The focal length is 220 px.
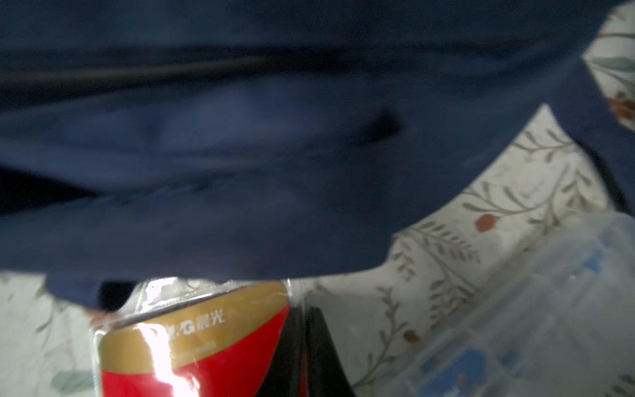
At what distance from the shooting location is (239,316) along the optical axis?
3.64 inches

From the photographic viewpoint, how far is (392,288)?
0.330ft

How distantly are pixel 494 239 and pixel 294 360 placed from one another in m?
0.10

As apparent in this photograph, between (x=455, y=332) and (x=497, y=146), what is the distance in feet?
0.27

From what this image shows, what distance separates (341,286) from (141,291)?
87 mm

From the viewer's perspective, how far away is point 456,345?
0.10 m

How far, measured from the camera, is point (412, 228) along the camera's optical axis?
104 mm

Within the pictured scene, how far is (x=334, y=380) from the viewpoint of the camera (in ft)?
0.20

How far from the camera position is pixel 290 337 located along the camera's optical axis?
0.08 m

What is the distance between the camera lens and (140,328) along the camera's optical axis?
0.09 m

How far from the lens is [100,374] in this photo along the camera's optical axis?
0.09 m

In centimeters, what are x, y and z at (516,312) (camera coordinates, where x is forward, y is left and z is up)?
(10.1, -9.5, -5.1)

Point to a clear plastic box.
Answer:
[532,327]

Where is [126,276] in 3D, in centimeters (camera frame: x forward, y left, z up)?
(9.1, 7.3, -3.2)

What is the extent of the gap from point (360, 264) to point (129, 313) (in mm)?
102
